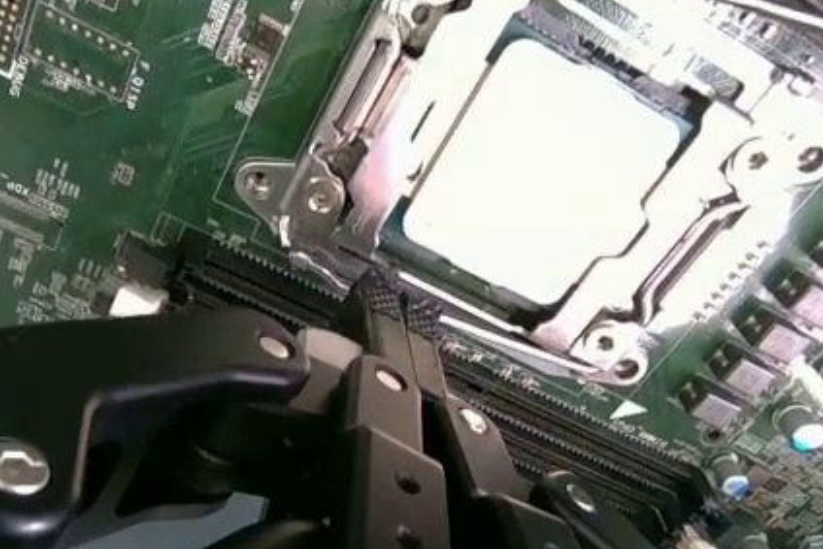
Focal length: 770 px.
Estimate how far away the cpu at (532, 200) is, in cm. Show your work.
Real size: about 4.4 cm
Opposite edges: (486, 280), (606, 74)
Apparent size = sqrt((606 - 486)^2 + (280 - 74)^2) = 238 px
Distance from the camera = focal length * real size / apparent size = 770 * 4.4 / 238 = 14.2 cm
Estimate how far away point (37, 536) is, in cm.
7.0
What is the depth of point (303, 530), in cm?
8.8
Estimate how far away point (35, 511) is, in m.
0.07
